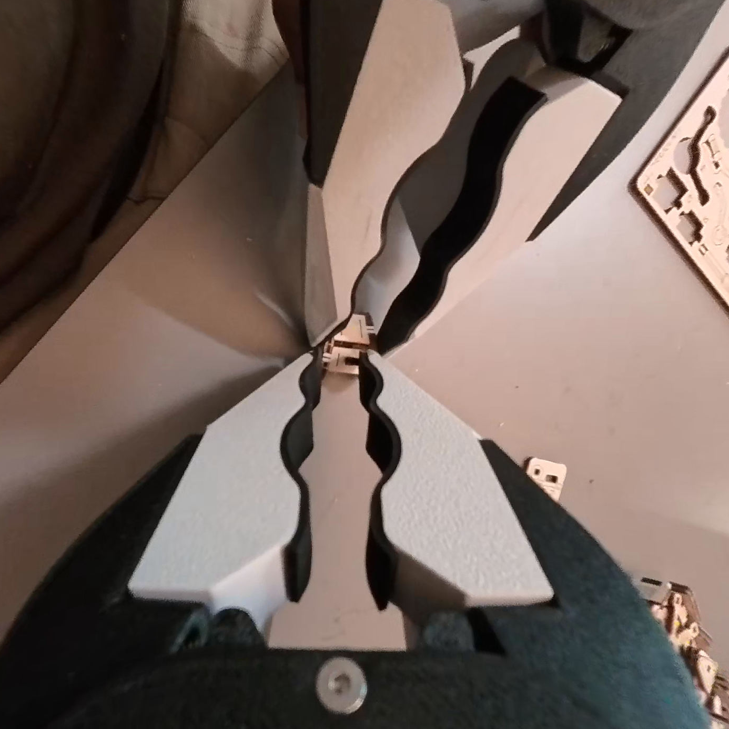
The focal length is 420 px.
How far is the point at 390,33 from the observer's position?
3.52 inches

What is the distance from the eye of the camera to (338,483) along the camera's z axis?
17.6 cm

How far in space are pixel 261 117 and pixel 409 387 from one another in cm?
11.7

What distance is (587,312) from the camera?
20.9 cm

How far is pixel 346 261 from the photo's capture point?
124 mm

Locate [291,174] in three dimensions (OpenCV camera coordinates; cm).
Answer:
(-2.8, -7.0, 16.3)

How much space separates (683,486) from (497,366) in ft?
0.451

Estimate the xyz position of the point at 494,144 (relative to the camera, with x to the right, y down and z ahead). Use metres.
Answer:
(0.033, -0.056, 0.116)

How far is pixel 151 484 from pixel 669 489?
0.262m

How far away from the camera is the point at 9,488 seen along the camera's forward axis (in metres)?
0.138

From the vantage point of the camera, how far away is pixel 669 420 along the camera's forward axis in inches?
9.08

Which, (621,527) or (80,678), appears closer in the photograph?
(80,678)

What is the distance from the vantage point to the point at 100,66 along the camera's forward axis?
0.155 meters

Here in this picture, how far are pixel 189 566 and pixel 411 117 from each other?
10.3 centimetres

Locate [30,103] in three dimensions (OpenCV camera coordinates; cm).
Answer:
(-11.0, -8.5, 13.9)

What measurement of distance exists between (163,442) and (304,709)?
0.129 m

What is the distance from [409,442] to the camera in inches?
3.66

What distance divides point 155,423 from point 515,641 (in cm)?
13.8

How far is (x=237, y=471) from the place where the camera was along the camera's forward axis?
0.083m
